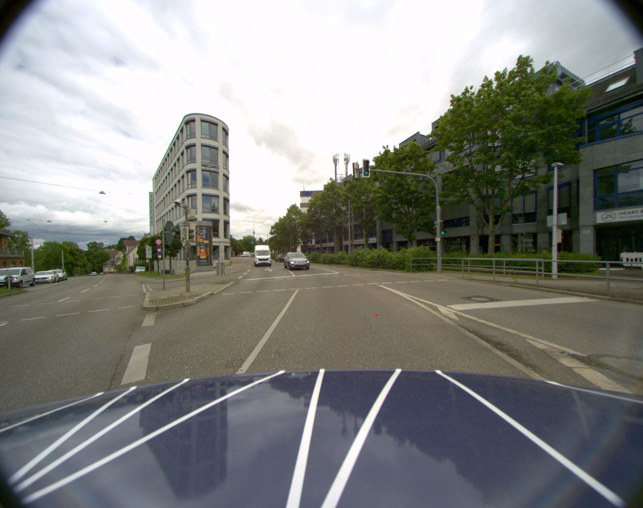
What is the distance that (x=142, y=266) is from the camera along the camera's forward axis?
56815mm

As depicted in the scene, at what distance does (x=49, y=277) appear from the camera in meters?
24.7

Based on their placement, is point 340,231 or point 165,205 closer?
point 340,231

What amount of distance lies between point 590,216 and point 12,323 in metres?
29.0

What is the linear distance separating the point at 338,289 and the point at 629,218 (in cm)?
1857

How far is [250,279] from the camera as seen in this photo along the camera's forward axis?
1605 cm

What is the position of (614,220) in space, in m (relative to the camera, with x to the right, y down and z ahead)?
(18.28, -2.26, 14.13)

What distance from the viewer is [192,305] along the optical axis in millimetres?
7673

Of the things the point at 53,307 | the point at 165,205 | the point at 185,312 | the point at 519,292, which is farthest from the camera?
the point at 165,205

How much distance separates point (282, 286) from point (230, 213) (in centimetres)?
2738

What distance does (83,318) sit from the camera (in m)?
7.04

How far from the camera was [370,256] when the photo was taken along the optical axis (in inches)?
792

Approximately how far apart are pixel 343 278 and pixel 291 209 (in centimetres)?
4879

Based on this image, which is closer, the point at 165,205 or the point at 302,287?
the point at 302,287

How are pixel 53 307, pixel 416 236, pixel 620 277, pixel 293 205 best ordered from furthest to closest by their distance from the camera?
pixel 293 205, pixel 416 236, pixel 620 277, pixel 53 307

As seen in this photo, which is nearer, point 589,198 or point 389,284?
point 389,284

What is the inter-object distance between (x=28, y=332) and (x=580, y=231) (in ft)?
90.1

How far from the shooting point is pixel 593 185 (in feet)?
49.4

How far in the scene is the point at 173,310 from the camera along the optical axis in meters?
7.12

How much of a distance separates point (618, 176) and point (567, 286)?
1237cm

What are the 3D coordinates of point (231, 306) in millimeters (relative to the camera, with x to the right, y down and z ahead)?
(-3093, 1699, 7637)

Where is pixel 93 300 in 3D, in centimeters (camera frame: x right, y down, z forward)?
(-1119, 211, 1100)

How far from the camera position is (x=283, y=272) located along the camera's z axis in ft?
63.8
